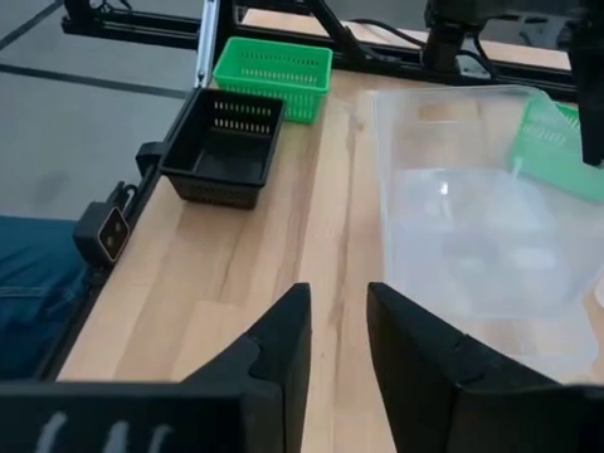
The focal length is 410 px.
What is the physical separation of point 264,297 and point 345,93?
0.370 m

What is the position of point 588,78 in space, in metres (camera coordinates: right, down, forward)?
(0.166, -0.086, 0.236)

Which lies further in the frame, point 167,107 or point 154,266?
point 167,107

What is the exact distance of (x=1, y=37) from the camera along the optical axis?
222.4 centimetres

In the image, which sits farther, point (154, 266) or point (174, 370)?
point (154, 266)

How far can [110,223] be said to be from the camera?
380mm

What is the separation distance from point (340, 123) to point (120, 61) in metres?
1.998

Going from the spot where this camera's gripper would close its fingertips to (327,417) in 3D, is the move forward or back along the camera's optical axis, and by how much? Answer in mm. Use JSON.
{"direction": "forward", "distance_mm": 216}

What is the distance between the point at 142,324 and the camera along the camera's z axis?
0.364 m

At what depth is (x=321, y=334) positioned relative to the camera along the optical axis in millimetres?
370

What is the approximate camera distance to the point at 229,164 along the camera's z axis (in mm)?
499

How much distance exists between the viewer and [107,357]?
0.342 meters

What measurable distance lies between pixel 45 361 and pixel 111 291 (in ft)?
0.254

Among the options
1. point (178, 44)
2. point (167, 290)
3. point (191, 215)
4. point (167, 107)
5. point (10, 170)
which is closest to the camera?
point (167, 290)

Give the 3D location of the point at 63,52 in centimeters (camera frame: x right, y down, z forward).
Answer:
(-128.1, -93.7, 215.9)

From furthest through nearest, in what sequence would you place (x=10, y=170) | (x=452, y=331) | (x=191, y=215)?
1. (x=10, y=170)
2. (x=191, y=215)
3. (x=452, y=331)

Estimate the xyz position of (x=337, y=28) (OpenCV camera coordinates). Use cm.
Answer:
(5.5, -30.4, 62.4)

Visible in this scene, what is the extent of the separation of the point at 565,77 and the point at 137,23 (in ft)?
2.369

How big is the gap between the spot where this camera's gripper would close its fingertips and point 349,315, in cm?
28.5

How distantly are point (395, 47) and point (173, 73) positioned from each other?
169.0 cm

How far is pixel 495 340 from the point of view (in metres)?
0.378

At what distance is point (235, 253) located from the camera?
42.0 centimetres

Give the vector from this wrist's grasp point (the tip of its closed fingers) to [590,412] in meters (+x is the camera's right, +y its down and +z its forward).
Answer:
(0.016, -0.003, -0.073)

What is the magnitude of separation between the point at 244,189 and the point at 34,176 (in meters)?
1.533

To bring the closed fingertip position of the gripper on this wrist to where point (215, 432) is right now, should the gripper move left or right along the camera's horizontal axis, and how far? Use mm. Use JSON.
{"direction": "left", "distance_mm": 17}

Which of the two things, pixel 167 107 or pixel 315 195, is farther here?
pixel 167 107

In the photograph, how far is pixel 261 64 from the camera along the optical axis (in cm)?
59.5
